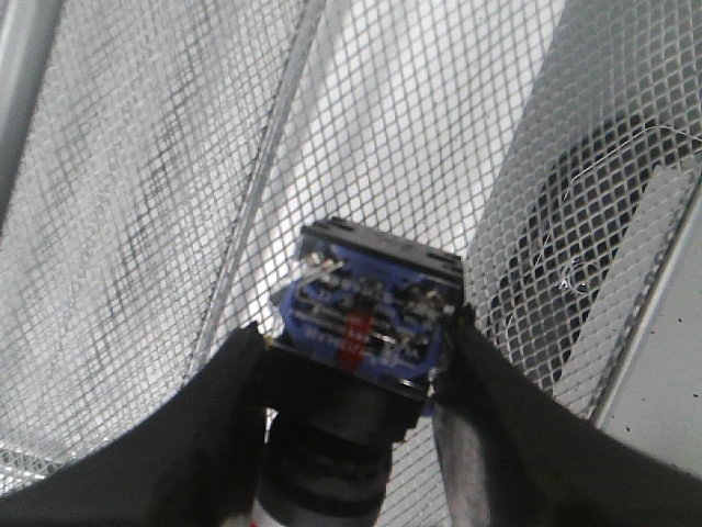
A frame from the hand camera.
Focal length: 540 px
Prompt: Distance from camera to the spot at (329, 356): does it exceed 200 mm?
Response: No.

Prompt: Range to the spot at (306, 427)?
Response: About 109 mm.

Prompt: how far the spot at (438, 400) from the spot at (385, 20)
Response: About 165 mm.

